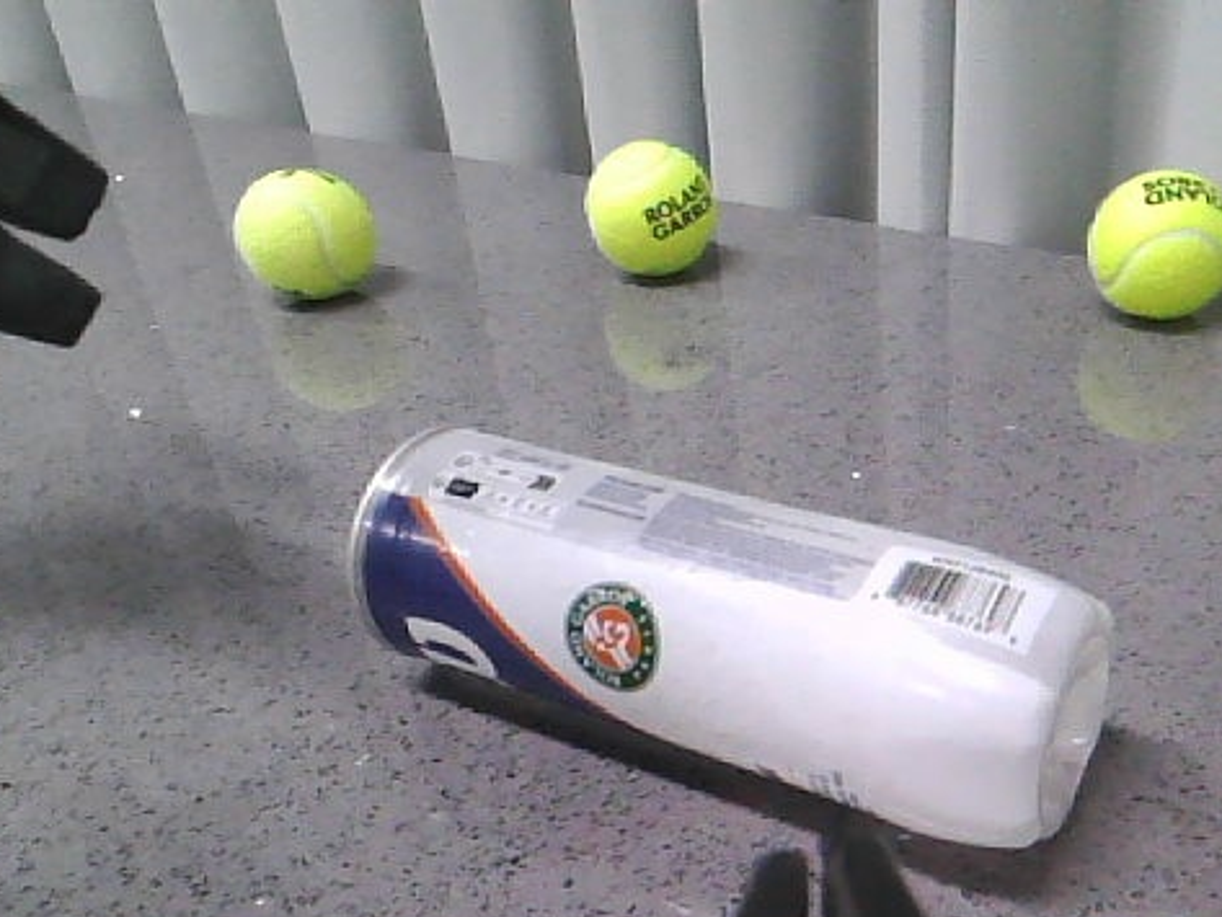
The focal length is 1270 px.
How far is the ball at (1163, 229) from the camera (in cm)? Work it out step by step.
Real size ~ 6.5 cm
Edges: (1163, 171), (1163, 319)
Size in the image = 319 - 171 = 148 px
Distance = focal length * real size / size in the image = 1270 * 6.5 / 148 = 55.8 cm
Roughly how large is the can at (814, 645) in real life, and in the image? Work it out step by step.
Real size ~ 21.5 cm
Edges: (365, 496), (1097, 740)
Size in the image = sqrt((1097 - 365)**2 + (740 - 496)**2) = 772 px
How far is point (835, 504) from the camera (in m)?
0.48
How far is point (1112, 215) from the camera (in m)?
0.59
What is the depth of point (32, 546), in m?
0.48
